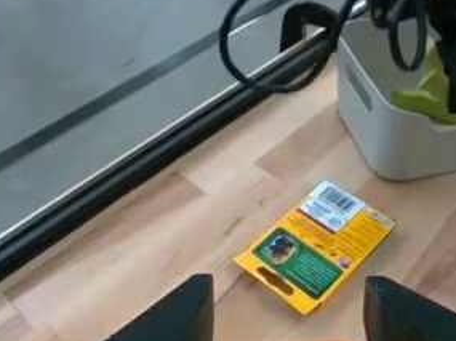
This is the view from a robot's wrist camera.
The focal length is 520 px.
Horizontal move in the image needed to bring the small yellow-and-green printed cardboard box at (x=312, y=242) to the grey plastic tray at (x=453, y=138): right.
In image terms, the vertical direction the grey plastic tray at (x=453, y=138) must move to reach the small yellow-and-green printed cardboard box at (x=312, y=242) is down.
